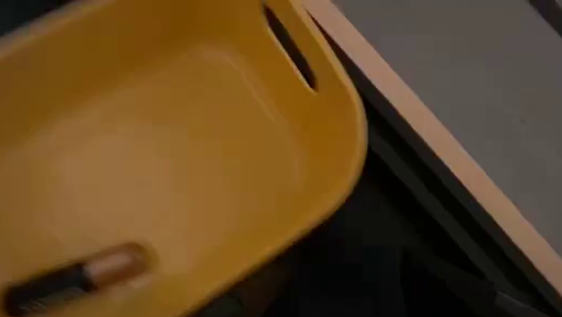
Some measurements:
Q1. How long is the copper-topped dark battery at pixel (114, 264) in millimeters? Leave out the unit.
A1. 56

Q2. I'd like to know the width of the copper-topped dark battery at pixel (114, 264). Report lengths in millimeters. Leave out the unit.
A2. 13

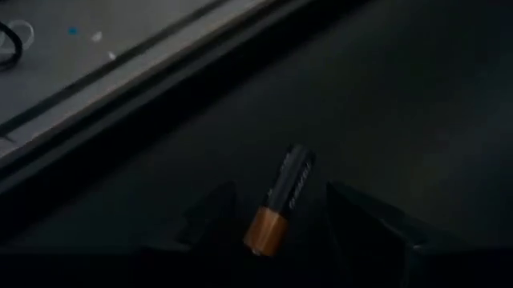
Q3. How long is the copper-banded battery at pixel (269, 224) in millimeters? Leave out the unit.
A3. 52

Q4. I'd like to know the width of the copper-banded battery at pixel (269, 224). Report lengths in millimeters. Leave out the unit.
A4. 14

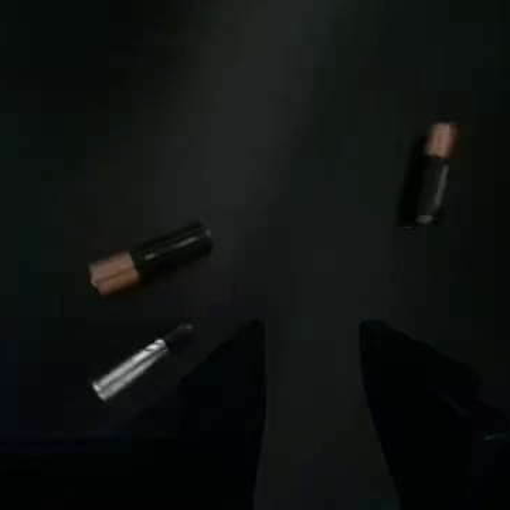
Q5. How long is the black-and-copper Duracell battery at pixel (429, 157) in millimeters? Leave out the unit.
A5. 50

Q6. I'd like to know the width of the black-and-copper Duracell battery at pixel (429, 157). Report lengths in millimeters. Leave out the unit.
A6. 20

